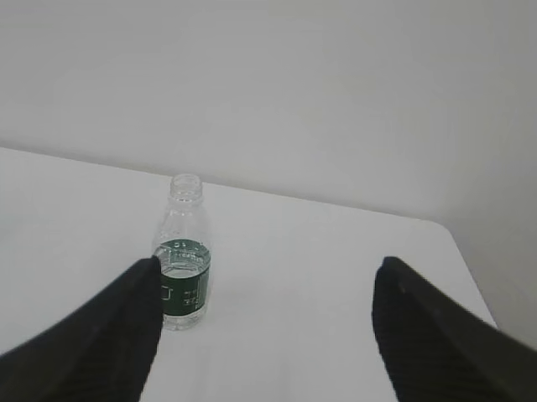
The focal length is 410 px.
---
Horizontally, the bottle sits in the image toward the left.
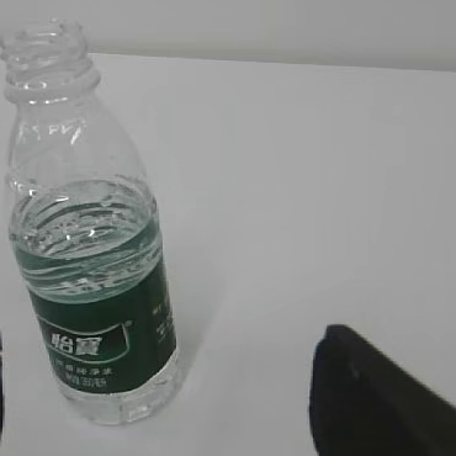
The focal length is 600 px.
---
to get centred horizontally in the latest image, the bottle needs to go right.
